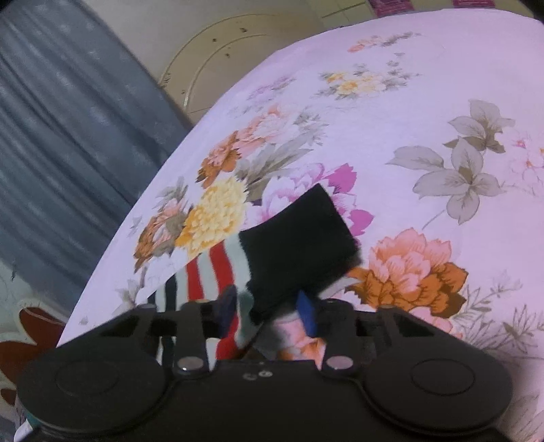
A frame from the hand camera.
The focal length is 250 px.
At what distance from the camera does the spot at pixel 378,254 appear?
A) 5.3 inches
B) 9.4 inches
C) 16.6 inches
A) 5.3 inches
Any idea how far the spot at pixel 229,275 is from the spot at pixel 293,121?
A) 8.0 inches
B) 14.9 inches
A) 8.0 inches
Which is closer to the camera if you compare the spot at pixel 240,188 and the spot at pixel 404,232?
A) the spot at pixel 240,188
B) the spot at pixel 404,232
B) the spot at pixel 404,232
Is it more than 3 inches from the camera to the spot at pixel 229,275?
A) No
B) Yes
B) Yes
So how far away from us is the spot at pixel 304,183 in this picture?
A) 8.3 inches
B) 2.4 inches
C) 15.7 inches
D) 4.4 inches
A) 8.3 inches
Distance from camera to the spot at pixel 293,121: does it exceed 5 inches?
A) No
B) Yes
B) Yes
